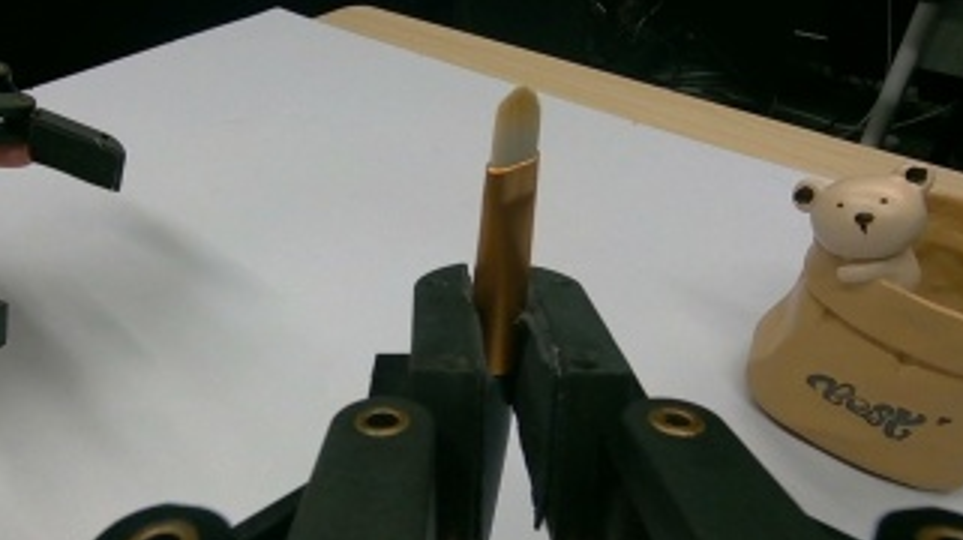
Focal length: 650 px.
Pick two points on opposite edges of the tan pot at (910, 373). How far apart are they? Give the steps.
Real size ≈ 9.6 cm
Edges: (867, 469), (960, 200)
Size in pixels = √((960 − 867)² + (469 − 200)²) = 285 px
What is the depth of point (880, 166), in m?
0.41
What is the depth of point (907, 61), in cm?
134.0
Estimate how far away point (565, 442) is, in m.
0.08
